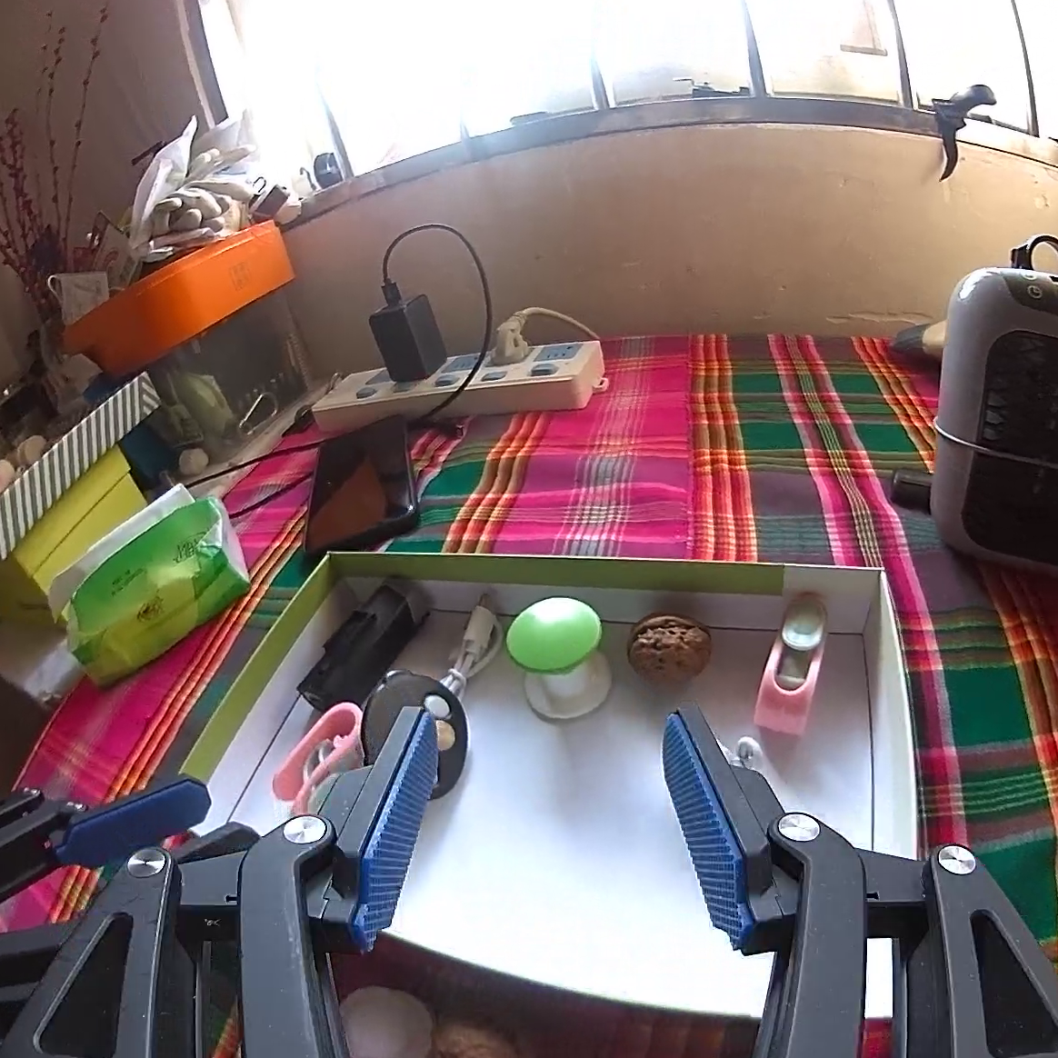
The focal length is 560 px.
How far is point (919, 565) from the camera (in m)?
0.214
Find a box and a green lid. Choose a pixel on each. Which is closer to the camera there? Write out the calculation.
Box: at (551, 870), depth ≈ 16.0 cm
Green lid: at (556, 632), depth ≈ 19.2 cm
Compare the depths: 16.0 < 19.2
Closer to the camera: box
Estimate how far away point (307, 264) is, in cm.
51.7
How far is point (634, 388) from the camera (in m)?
0.394
